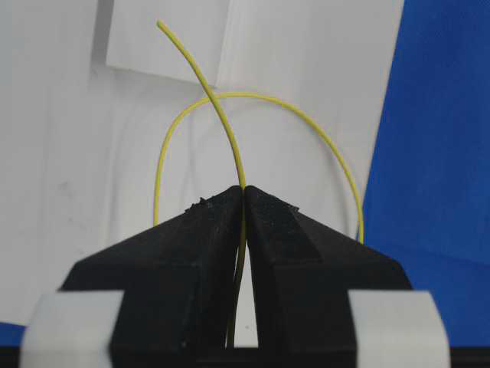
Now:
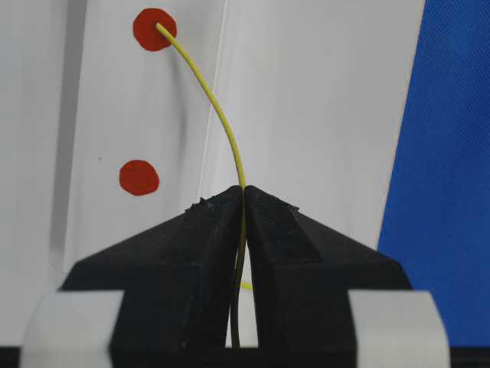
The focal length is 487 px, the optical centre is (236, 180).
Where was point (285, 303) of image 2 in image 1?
on the gripper
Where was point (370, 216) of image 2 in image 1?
[383, 40]
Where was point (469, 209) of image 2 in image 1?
[471, 40]
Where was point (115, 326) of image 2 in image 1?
on the gripper
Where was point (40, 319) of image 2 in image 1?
on the gripper
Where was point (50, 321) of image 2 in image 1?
on the gripper
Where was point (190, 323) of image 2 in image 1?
on the gripper
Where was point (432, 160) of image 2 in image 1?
out of view
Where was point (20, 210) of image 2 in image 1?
[66, 19]
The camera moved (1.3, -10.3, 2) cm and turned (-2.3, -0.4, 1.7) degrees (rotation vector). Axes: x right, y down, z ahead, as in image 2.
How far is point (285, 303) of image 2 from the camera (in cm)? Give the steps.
Match in image 1: it moves with the camera, so can't triangulate
Estimated depth: about 7.0 cm
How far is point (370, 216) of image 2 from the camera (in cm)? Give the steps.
Match in image 1: (383, 40)
Lens distortion: small
Without the rotation = (383, 40) rotated by (2.3, 0.4, -1.7) degrees = (384, 14)
Disparity in y = 14 - 216 = -202 px
Pixels from centre = 14 - 180 = -166 px
Depth = (focal length * move down - pixels from centre * move ahead) / disparity = (487 * (-10.3) - (-166) * 2) / (-202) = (-5016.1 - (-332)) / (-202) = -4684.1 / (-202) = 23.2 cm
